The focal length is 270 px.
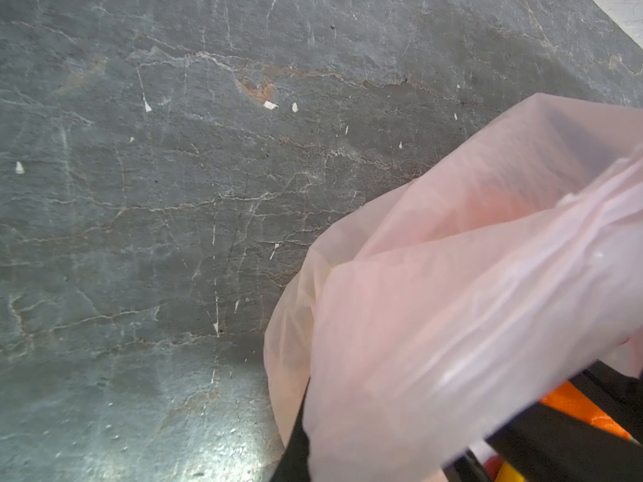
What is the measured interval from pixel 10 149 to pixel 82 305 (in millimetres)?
66

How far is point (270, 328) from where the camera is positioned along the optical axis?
0.140 meters

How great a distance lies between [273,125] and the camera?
149 mm

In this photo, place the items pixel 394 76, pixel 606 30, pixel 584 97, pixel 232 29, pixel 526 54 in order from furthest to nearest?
1. pixel 606 30
2. pixel 584 97
3. pixel 526 54
4. pixel 394 76
5. pixel 232 29

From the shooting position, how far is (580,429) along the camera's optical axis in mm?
60

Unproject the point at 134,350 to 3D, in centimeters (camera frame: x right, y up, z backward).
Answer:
(-8.0, -4.4, -12.1)

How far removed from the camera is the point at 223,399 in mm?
131

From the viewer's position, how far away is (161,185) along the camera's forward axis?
0.129 metres

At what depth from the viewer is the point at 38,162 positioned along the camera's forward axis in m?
0.115

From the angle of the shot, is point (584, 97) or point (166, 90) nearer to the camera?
point (166, 90)

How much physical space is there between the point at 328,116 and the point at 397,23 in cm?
9.2

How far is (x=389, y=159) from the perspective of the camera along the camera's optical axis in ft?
0.565

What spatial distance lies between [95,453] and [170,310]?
0.184 ft

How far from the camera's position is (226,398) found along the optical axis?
0.131 meters

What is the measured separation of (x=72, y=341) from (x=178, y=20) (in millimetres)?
148

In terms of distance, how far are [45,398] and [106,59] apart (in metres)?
0.137

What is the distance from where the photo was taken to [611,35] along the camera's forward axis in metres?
0.288

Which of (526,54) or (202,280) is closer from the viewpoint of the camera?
(202,280)

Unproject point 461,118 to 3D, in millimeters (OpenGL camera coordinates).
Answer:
(105, 86, -196)

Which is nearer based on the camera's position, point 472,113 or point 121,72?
point 121,72

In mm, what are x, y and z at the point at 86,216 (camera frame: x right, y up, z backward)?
(-101, 10, -119)

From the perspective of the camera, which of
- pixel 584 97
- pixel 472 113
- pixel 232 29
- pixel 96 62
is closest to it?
pixel 96 62

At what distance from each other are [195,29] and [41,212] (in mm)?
108
